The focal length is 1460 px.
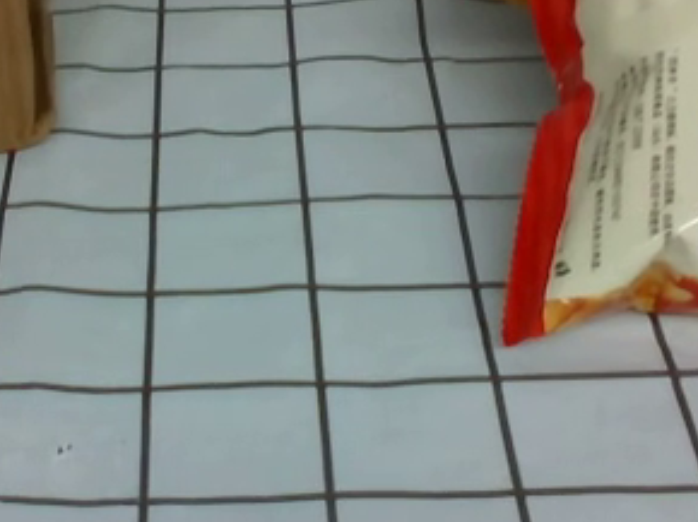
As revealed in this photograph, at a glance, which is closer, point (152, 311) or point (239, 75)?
point (152, 311)

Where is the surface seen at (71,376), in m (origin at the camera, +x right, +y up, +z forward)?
(-0.079, -0.033, 0.409)

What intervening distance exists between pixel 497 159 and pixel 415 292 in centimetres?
7.2

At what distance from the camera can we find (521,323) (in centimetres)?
42.1

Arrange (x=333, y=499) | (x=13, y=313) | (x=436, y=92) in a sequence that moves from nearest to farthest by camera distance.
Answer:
(x=333, y=499) < (x=13, y=313) < (x=436, y=92)

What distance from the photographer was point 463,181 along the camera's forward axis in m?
0.484

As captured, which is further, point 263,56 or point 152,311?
point 263,56

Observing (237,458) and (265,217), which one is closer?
(237,458)

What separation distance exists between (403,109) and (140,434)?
0.171 meters

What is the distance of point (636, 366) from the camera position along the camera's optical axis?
428 millimetres

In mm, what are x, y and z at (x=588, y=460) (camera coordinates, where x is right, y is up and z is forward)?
(64, -54, 400)

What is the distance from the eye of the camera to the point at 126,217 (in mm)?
462

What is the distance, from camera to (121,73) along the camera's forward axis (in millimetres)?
519

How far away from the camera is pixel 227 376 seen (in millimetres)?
413

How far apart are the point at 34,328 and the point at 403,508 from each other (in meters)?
0.122

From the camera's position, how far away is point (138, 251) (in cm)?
45.1

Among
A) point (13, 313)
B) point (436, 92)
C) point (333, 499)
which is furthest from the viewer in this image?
point (436, 92)

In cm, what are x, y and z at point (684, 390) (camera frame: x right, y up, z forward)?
(9.4, -3.7, 42.2)

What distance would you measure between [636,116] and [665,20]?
3.0 cm

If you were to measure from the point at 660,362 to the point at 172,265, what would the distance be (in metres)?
0.147

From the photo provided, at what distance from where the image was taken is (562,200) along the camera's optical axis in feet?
1.408

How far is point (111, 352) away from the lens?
0.418 m
